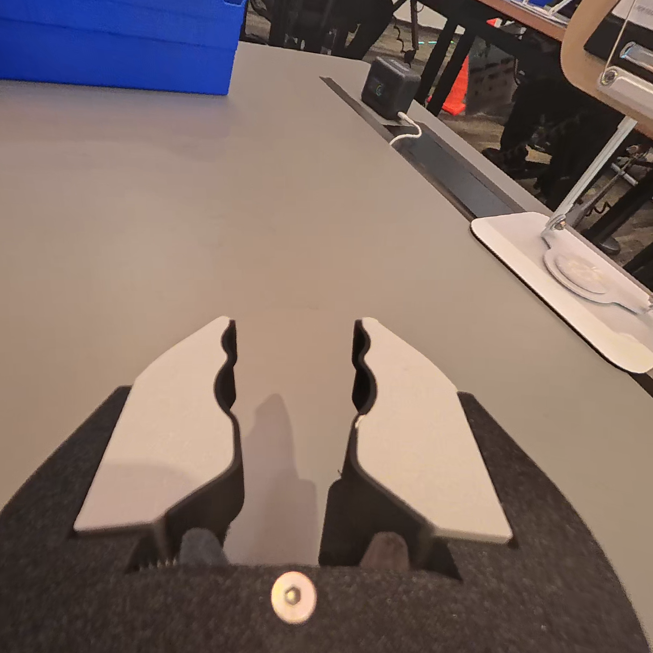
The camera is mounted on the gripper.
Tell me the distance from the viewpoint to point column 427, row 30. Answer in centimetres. around 535.4 cm
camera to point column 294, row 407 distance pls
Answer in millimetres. around 221 mm
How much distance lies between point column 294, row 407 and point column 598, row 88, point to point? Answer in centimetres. around 38.0 cm
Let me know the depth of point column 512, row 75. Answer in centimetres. around 249.2 cm
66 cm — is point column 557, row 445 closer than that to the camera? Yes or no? yes
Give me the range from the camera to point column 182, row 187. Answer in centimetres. around 33.0 cm
